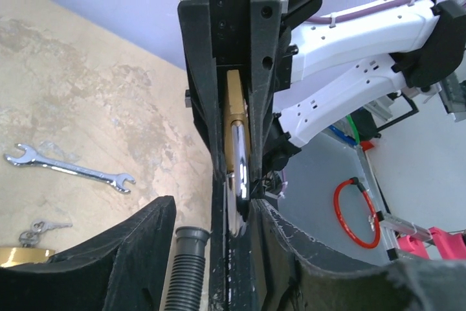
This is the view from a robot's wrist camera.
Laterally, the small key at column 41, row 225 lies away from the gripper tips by 23 cm left.
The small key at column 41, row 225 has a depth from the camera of 35 cm.
